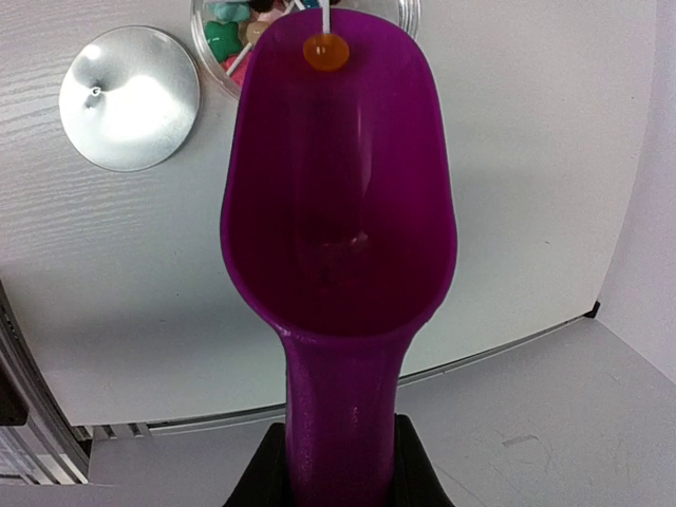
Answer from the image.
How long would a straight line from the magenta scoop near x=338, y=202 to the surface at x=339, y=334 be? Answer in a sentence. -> The distance from the magenta scoop near x=338, y=202 to the surface at x=339, y=334 is 2.2 in.
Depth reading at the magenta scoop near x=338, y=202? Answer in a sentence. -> In camera coordinates, the magenta scoop near x=338, y=202 has a depth of 4.5 in.
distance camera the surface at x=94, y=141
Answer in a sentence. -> Judging by eye, the surface at x=94, y=141 is 6.8 in from the camera.
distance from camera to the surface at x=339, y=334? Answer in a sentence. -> Looking through the camera, the surface at x=339, y=334 is about 2.7 in away.
